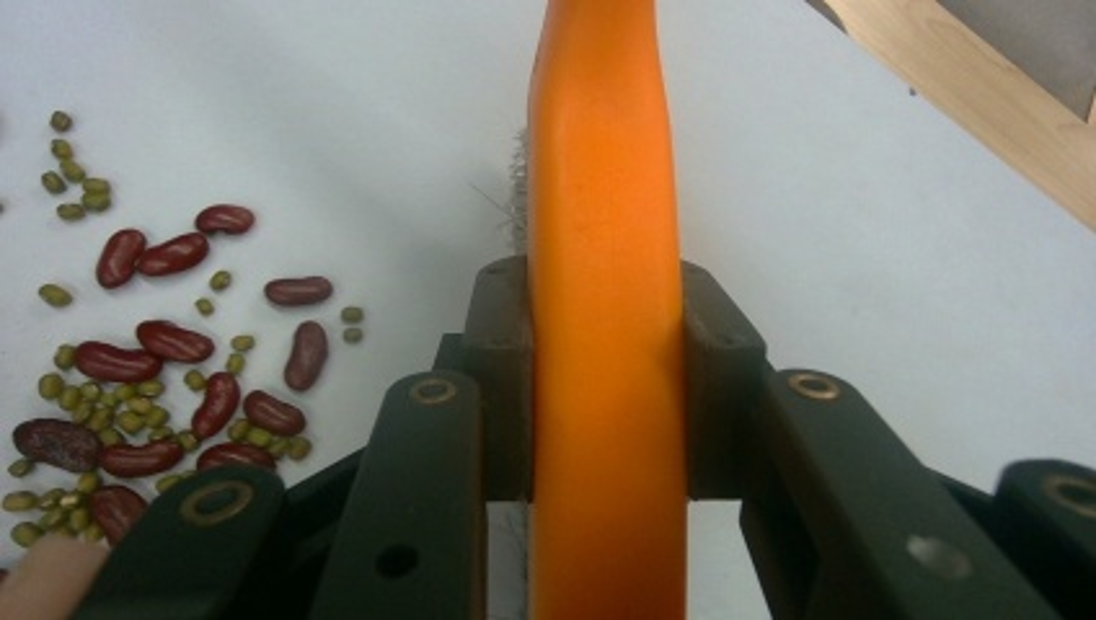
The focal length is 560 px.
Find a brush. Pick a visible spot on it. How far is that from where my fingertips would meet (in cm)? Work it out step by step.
Where the fingertips would meet: at (591, 342), depth: about 11.2 cm
Brush: at (600, 156), depth: about 7.2 cm
Ahead = object depth - fingertip depth = 7.2 - 11.2 = -4.0 cm
Right of the fingertips: about -0.2 cm
Down from the fingertips: about -2.6 cm
Straight-line distance = sqrt(ahead^2 + right^2 + down^2) = sqrt((-4.0)^2 + (-0.2)^2 + (-2.6)^2) = 4.8 cm
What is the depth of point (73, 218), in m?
0.14
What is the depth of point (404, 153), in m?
0.17
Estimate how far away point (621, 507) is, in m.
0.07
